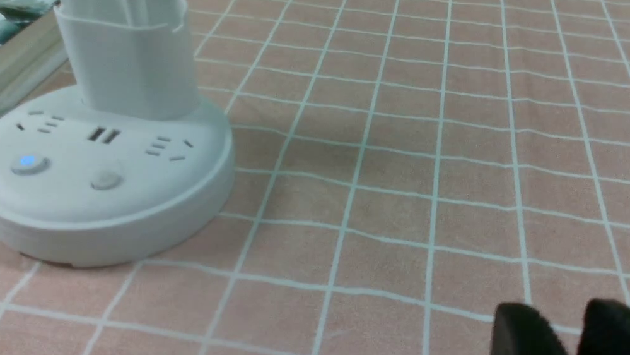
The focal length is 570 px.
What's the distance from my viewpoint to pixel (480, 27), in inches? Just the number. 19.9
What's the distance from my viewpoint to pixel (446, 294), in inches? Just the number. 11.0
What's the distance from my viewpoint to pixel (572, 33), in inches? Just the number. 19.8
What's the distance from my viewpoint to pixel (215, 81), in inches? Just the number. 16.7
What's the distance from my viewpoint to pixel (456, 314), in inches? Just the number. 10.6
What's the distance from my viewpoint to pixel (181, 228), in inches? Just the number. 11.7
